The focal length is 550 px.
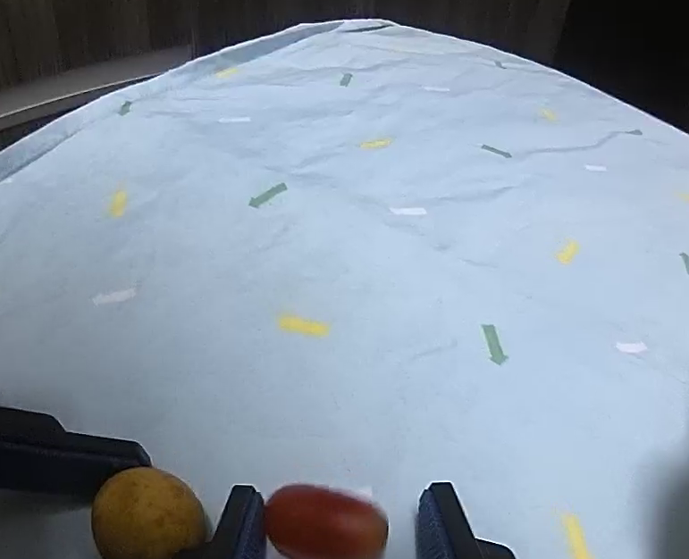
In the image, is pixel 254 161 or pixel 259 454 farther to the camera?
pixel 254 161

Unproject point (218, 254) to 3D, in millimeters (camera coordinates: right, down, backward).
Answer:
(-42, -9, -181)

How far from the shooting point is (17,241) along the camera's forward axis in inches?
7.06

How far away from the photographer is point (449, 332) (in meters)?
0.167

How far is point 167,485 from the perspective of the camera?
0.107 metres

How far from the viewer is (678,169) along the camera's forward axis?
26.7 centimetres

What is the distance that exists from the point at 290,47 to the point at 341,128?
0.098 m

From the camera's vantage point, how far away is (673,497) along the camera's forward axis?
0.427 feet

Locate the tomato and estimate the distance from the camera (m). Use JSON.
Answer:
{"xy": [326, 527], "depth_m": 0.112}

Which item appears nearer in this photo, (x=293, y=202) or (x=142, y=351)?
(x=142, y=351)

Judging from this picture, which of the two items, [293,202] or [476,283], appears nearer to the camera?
[476,283]

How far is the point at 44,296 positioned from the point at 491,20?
1.884 feet

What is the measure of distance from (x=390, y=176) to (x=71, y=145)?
5.56 inches

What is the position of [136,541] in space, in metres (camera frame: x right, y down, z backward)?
(-0.043, 0.052, -0.097)

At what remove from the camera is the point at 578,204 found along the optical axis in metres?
0.227

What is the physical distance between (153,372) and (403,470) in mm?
74

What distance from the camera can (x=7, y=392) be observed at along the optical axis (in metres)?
0.136

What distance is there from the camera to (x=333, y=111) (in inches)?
10.13
